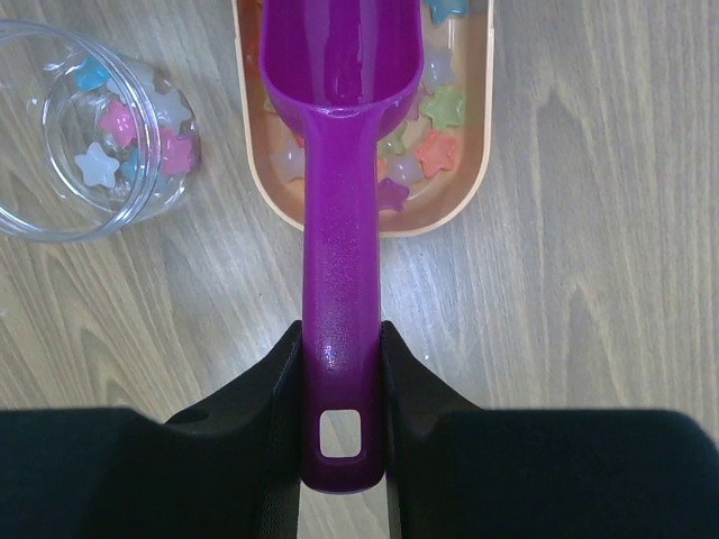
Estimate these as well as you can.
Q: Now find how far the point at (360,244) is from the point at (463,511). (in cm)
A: 9.1
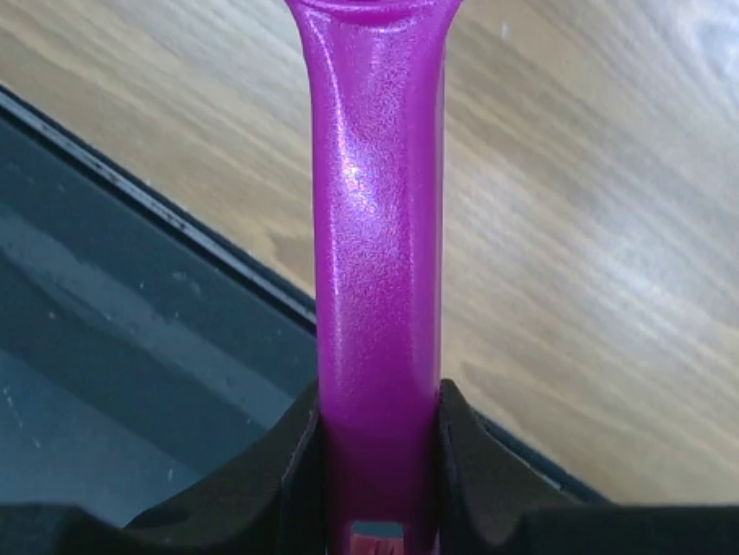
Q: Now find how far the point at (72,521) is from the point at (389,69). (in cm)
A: 8.2
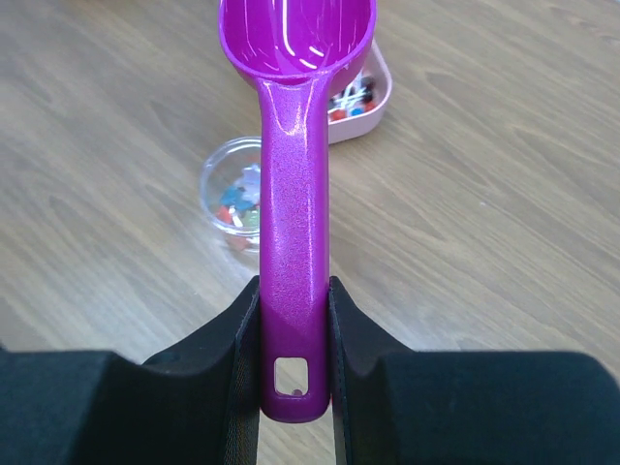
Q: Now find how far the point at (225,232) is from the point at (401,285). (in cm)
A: 16.6
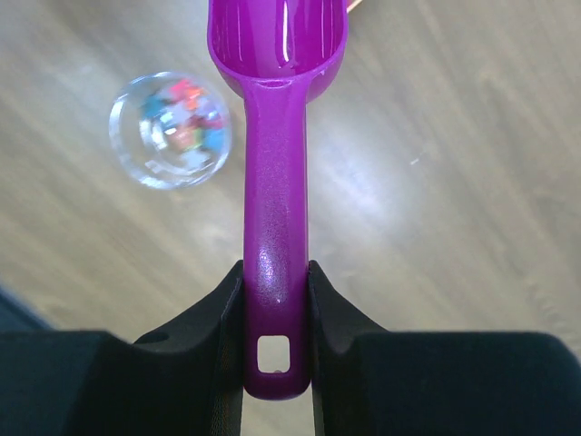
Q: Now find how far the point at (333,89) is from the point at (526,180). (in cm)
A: 21.3
